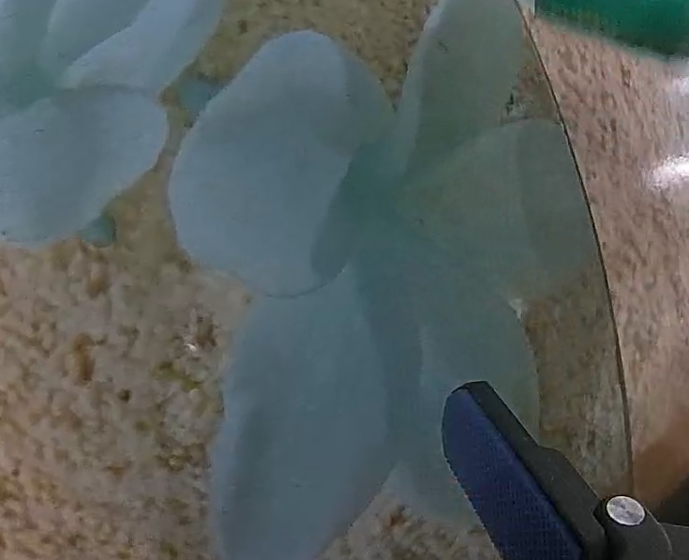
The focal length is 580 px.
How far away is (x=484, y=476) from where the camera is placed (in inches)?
4.03

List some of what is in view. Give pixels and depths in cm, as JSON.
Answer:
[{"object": "flower-patterned table", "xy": [84, 303], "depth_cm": 15.7}]

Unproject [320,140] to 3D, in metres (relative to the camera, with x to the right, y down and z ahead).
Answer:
(-0.007, -0.046, 0.189)

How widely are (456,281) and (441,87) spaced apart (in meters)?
0.07

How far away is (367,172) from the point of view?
7.72 inches

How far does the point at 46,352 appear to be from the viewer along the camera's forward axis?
0.15m

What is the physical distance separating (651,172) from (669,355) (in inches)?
3.67

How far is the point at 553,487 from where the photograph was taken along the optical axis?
85mm

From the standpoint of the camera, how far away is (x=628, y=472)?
257mm

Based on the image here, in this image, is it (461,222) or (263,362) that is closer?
(263,362)

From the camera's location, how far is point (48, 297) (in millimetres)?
153

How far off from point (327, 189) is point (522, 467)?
122 mm

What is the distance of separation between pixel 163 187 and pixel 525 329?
0.488 feet

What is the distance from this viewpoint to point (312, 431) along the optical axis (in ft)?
0.61

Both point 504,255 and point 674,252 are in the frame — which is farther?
point 674,252

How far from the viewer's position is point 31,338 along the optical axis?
0.15 meters

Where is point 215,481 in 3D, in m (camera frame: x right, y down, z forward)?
(-0.039, 0.065, 0.173)

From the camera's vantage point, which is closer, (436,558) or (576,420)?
(436,558)
